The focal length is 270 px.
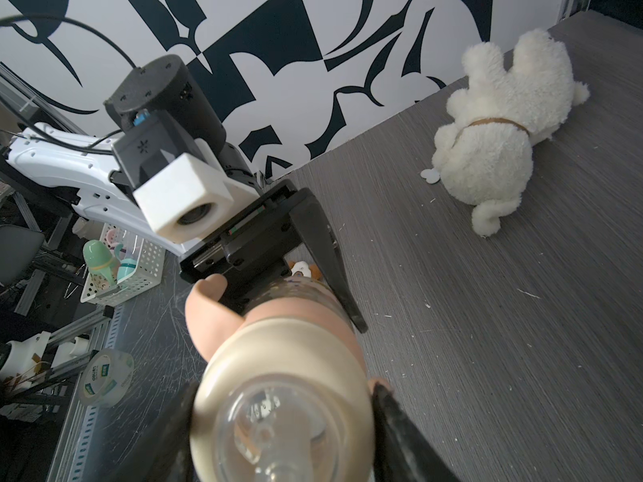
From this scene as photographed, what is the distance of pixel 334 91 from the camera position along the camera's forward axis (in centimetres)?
63.6

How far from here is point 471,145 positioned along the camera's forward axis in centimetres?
39.3

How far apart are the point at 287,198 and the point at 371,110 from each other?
1.936 ft

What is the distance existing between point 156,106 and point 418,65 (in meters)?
0.638

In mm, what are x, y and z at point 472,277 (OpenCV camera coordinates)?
(210, 49, 407)

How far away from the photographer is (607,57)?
1.625 ft

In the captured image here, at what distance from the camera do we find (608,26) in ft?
1.717

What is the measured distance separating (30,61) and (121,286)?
1.523 feet

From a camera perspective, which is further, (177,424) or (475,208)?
(475,208)

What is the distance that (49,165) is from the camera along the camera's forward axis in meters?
0.292

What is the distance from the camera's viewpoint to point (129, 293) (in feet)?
2.200

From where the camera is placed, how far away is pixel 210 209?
0.125 m

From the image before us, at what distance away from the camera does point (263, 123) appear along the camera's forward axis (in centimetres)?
65.5

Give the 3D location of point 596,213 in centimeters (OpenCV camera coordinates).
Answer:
(35.1, -3.2, 39.0)

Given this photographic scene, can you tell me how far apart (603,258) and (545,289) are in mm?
69

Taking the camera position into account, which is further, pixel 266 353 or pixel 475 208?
pixel 475 208

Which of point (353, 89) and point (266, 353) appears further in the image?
point (353, 89)

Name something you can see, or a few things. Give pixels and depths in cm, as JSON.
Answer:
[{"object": "cream collar", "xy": [283, 350], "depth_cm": 8.0}]
